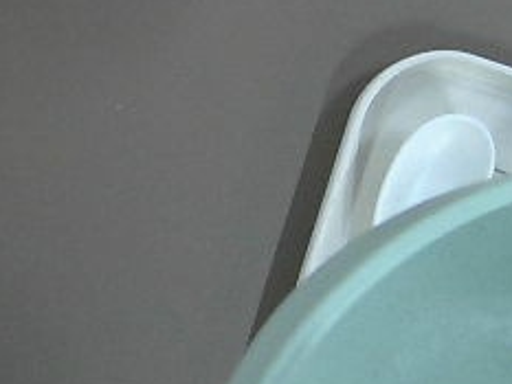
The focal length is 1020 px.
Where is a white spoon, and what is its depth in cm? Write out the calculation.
Pixel: (449, 154)
Endpoints: (382, 180), (490, 136)
Apparent size = √((490 − 382)² + (180 − 136)²) = 117 px
True size ≈ 4.0 cm
Depth = focal length × true size / apparent size = 1020 × 4.0 / 117 = 34.9 cm
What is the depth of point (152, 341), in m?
0.368
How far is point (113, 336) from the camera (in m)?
0.366
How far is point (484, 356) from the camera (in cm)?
20.1
